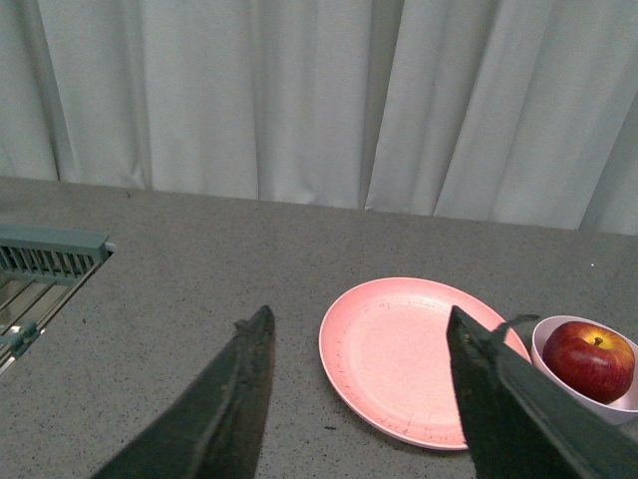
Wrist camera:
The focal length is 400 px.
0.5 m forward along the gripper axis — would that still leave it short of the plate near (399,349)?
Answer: No
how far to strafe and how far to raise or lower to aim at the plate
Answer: Right 0.083 m, down 0.265 m
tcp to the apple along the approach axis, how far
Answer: Approx. 0.194 m
